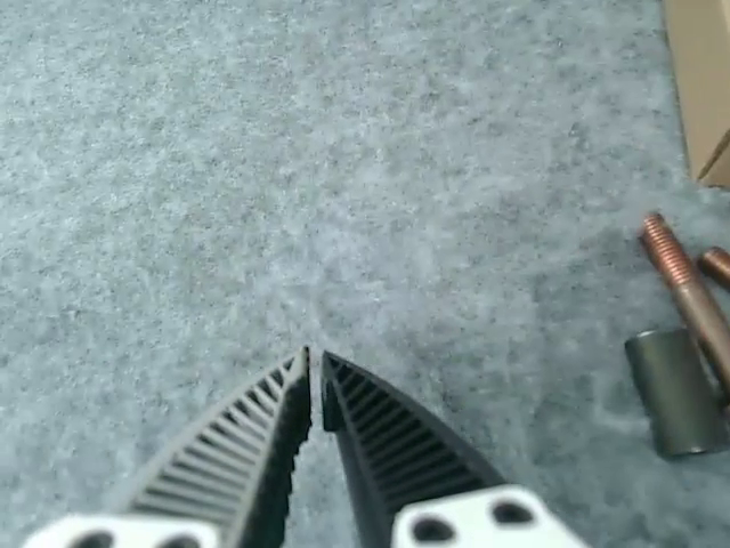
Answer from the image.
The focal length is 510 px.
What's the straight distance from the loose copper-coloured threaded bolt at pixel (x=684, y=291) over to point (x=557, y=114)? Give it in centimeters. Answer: 7.6 cm
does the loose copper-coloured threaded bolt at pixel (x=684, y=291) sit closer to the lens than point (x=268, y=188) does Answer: Yes
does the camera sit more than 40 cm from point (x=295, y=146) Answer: No
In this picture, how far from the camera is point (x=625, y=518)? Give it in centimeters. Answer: 14.2 cm
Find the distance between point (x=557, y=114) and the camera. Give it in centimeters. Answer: 18.6 cm
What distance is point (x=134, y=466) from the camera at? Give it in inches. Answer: 6.7 in
